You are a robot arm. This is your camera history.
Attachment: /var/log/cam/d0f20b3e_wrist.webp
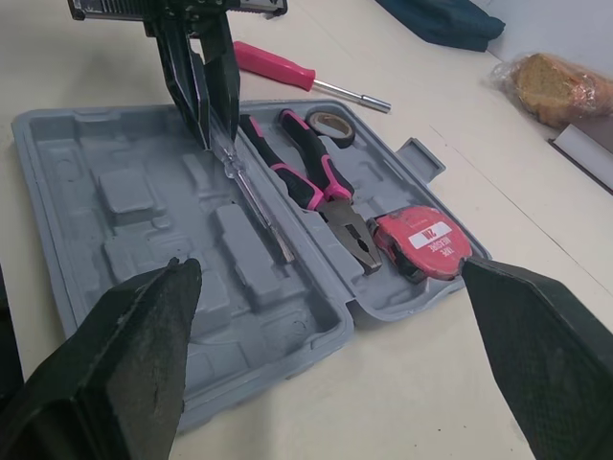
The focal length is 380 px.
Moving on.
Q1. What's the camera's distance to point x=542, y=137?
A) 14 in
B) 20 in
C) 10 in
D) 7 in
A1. B

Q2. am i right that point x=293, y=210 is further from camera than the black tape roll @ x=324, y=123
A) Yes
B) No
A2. B

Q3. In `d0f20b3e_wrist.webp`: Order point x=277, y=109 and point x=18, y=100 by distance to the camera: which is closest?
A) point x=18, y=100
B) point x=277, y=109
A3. A

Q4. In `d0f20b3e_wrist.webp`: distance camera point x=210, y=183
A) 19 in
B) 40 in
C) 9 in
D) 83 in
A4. C

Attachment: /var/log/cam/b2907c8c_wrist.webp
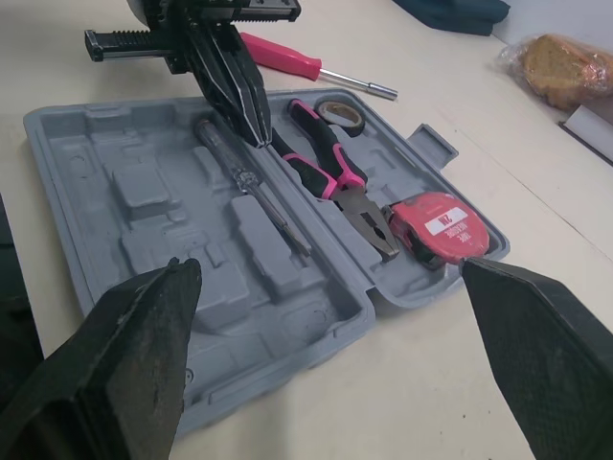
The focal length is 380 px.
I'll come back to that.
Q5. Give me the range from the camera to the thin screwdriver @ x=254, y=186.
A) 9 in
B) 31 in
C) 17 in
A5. A

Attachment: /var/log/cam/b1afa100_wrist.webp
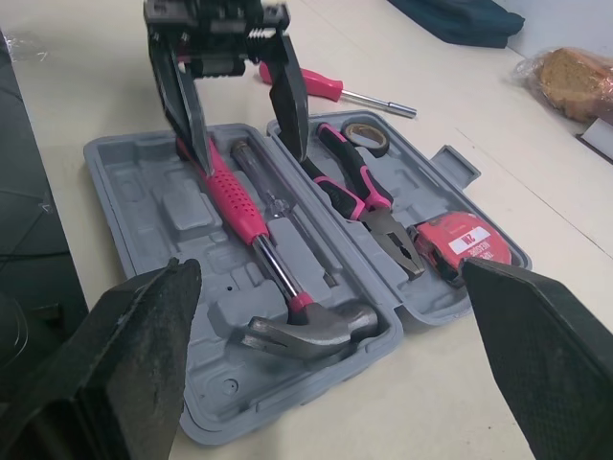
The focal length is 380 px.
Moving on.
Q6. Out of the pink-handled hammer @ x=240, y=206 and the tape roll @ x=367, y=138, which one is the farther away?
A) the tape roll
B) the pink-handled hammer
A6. A

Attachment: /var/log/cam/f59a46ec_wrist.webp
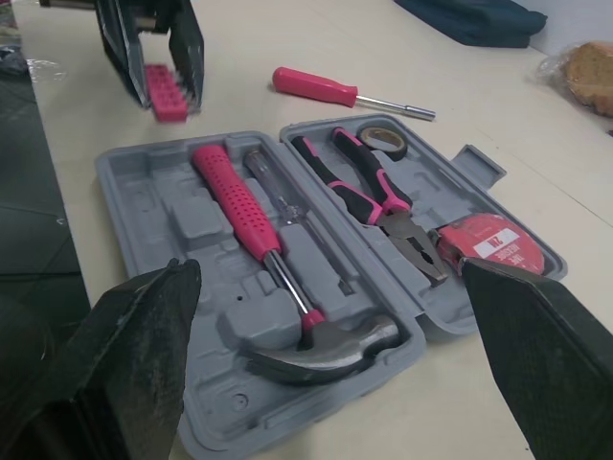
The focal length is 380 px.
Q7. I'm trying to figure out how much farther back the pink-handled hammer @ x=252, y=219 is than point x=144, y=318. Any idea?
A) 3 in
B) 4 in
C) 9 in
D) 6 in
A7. D

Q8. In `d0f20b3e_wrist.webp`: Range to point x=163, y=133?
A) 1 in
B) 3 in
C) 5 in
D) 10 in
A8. D

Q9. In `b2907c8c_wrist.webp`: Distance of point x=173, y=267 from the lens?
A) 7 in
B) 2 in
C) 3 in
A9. C

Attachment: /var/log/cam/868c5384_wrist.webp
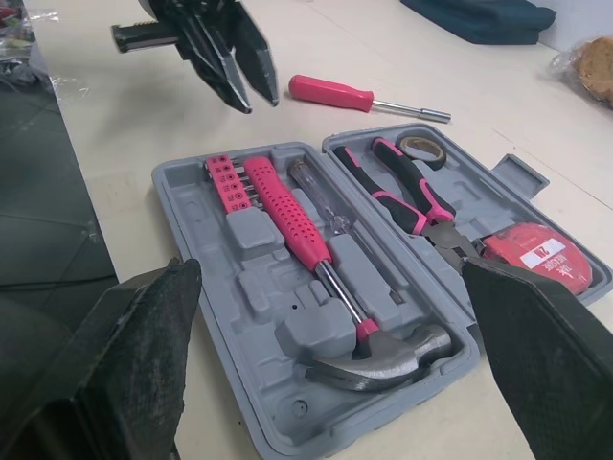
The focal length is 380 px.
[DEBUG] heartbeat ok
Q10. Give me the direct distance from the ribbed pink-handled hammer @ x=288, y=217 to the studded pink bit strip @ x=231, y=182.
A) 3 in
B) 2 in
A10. B

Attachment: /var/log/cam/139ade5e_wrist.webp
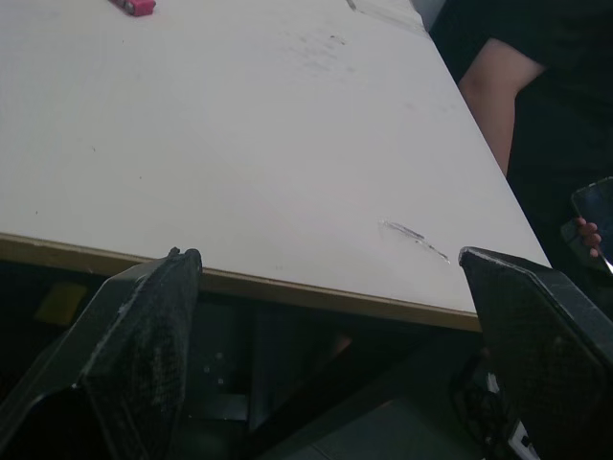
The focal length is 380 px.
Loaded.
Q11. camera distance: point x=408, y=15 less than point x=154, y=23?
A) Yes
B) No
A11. B

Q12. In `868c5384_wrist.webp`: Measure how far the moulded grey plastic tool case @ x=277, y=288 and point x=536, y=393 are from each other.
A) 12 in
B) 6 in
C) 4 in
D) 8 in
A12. B

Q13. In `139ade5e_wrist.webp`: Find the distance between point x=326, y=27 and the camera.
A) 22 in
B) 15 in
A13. B

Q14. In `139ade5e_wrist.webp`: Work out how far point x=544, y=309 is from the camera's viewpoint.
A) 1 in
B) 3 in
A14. B

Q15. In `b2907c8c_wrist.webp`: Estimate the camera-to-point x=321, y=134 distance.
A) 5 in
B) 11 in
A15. B

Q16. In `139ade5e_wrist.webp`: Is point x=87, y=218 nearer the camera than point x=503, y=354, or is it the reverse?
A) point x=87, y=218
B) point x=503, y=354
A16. B

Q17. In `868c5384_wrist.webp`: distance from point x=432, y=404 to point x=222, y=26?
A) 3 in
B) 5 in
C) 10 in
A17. C

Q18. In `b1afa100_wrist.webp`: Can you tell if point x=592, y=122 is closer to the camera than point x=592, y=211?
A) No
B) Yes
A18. A

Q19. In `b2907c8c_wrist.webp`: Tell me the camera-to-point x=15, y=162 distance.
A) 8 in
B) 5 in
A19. A

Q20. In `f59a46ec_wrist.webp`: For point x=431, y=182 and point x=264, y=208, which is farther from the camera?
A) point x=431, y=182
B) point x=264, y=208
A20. A

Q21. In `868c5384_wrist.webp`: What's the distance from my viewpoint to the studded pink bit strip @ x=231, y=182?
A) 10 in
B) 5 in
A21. A

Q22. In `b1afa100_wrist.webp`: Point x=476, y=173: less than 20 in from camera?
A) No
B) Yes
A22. B

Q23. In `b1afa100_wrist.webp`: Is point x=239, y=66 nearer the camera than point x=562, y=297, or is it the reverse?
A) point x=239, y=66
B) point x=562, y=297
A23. B

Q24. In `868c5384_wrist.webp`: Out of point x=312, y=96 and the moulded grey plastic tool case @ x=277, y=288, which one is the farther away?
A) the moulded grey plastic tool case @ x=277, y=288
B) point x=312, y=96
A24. B

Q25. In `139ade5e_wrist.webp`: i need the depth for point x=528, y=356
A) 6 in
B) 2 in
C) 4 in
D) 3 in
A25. D

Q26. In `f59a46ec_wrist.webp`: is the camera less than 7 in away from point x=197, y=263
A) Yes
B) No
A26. A

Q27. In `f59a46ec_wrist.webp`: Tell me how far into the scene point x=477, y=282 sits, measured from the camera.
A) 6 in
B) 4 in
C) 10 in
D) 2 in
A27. B

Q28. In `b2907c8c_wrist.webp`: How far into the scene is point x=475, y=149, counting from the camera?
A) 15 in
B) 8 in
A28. A

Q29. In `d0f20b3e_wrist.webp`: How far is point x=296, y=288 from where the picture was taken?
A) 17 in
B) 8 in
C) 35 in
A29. B

